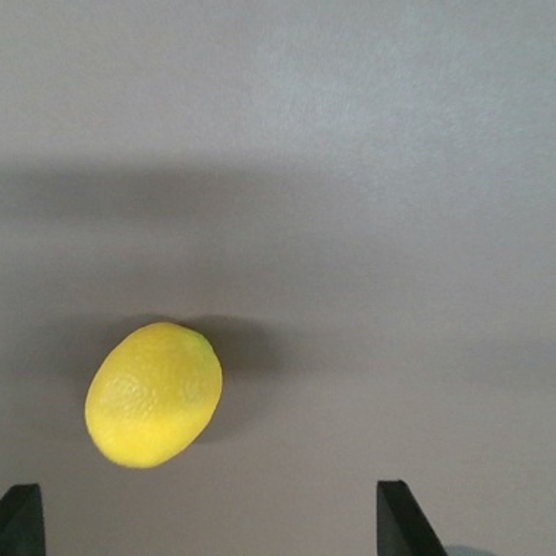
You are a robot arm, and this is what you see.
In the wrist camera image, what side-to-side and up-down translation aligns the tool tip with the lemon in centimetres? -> left 3.0 cm, then up 0.1 cm
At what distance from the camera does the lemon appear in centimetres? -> roughly 25.3 cm
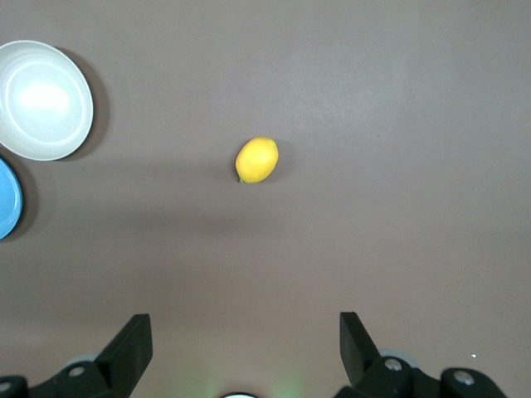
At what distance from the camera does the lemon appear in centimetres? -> roughly 52.4 cm
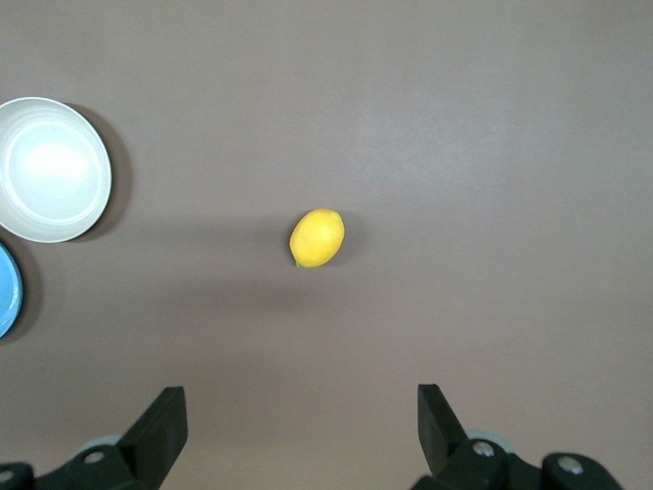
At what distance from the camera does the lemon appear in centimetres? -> roughly 49.6 cm
